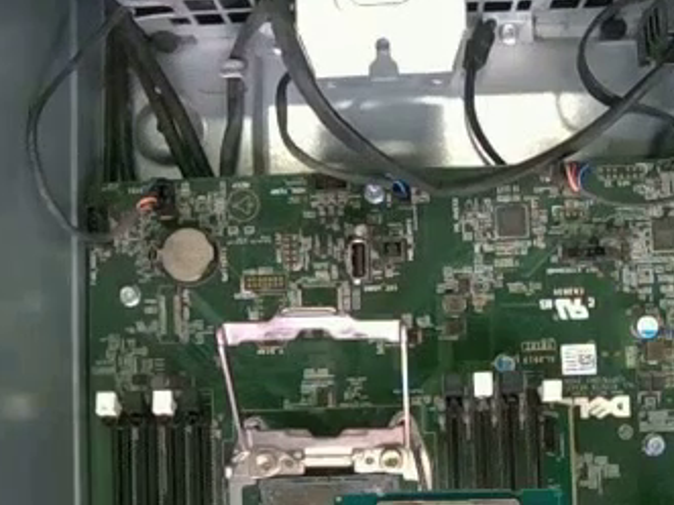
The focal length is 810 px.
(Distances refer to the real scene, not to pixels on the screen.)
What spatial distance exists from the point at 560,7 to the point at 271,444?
0.657ft

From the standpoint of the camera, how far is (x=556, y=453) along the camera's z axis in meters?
0.283

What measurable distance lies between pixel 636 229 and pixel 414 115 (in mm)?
98

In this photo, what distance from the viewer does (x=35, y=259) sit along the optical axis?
11.08 inches

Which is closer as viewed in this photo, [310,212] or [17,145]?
[17,145]

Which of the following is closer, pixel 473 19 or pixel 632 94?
pixel 632 94

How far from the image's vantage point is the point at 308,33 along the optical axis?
23.3 centimetres

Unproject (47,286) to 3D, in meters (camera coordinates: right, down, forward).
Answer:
(-0.100, 0.012, 0.289)

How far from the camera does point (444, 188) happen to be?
0.292 meters

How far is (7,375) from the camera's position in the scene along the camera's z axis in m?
0.258

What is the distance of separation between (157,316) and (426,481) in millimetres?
118

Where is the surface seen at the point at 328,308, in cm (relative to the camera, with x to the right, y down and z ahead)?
(-0.3, 2.1, 30.5)

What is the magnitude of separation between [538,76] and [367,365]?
0.134 m

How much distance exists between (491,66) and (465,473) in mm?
160

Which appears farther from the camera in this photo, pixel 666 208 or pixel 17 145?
pixel 666 208

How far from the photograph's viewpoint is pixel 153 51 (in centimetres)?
33.3

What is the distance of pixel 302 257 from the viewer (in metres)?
0.309

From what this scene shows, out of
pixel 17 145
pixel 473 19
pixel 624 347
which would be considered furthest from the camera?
pixel 473 19

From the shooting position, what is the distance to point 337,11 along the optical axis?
23.3 centimetres

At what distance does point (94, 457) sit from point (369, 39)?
0.608ft

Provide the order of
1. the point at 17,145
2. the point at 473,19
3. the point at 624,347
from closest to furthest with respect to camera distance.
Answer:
the point at 17,145 < the point at 624,347 < the point at 473,19

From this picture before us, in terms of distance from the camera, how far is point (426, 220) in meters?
0.306

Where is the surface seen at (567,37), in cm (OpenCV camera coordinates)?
(9.3, -8.7, 32.4)
